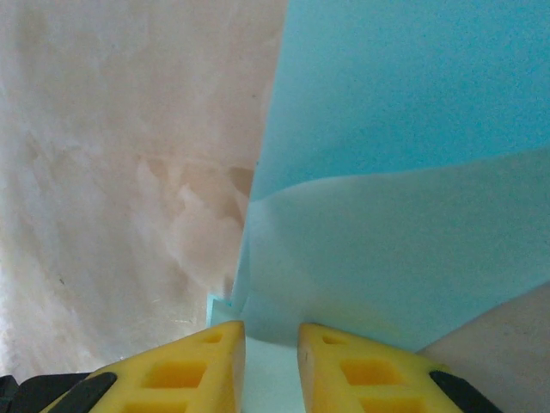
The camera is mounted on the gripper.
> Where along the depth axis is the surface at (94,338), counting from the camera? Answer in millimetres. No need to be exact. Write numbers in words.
one hundred seventy-two millimetres
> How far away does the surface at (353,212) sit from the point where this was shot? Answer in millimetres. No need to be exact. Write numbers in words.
seventy-six millimetres
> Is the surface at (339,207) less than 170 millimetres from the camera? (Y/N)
Y
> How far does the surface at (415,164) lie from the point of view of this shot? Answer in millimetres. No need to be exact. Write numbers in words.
sixty-seven millimetres
